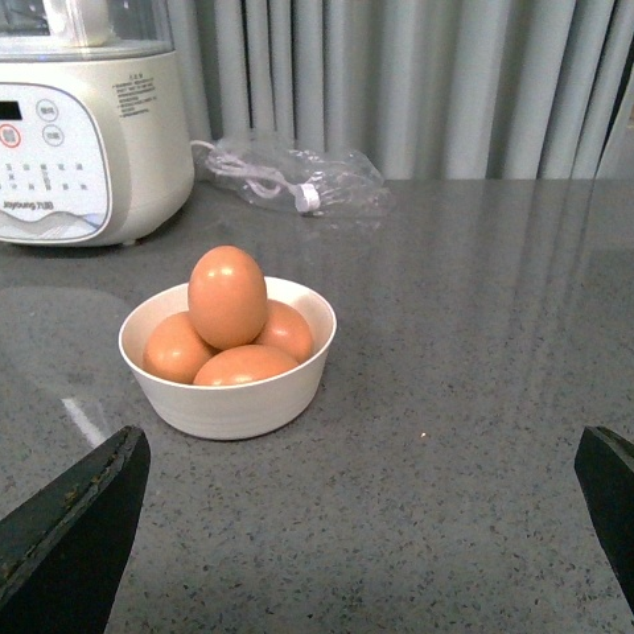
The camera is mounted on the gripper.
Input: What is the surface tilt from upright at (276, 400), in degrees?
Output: 15 degrees
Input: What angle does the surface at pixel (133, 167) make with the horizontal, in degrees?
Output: 88 degrees
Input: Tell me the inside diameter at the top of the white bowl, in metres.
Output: 0.108 m
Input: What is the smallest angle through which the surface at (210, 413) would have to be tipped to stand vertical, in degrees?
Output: 15 degrees
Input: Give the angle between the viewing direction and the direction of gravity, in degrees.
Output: 60 degrees
